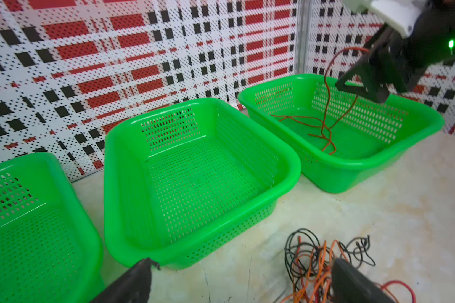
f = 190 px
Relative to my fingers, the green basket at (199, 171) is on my left.
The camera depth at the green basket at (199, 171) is 418 mm.
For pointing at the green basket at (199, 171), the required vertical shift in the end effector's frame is down.
